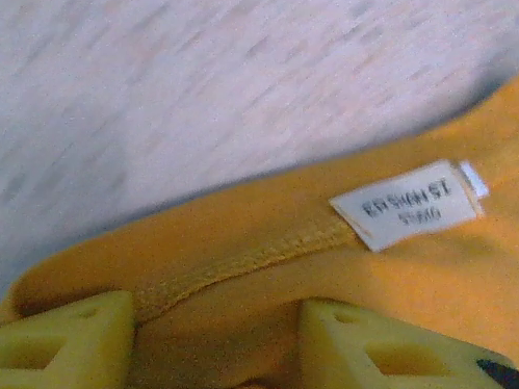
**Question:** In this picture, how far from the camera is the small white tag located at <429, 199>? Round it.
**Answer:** 11 centimetres

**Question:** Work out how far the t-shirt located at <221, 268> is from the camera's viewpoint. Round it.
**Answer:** 9 centimetres

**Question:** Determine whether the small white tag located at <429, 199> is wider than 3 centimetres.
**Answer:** no

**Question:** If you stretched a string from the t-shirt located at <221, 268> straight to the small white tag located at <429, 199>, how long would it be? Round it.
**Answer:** 6 centimetres

